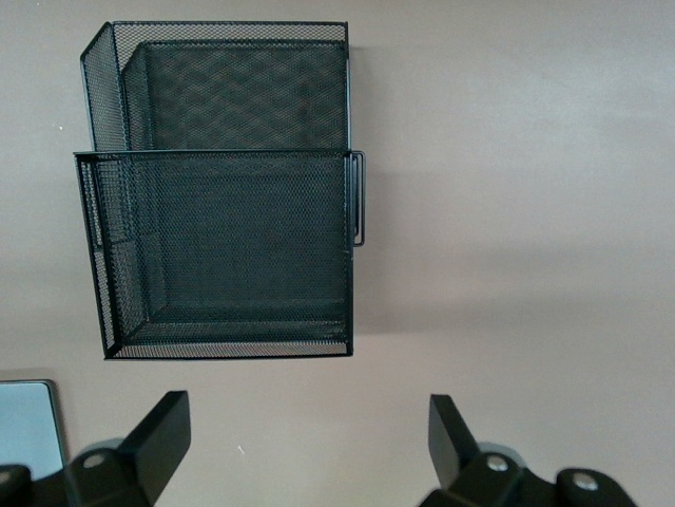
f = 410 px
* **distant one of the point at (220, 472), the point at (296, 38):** The point at (220, 472).
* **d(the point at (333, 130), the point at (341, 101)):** 3.5 centimetres.
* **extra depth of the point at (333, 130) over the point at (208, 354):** 10.4 centimetres.
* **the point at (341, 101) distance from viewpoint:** 50.0 centimetres.
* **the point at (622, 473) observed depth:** 62.0 centimetres.
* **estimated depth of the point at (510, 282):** 55.5 centimetres.
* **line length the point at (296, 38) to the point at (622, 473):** 77.8 centimetres.
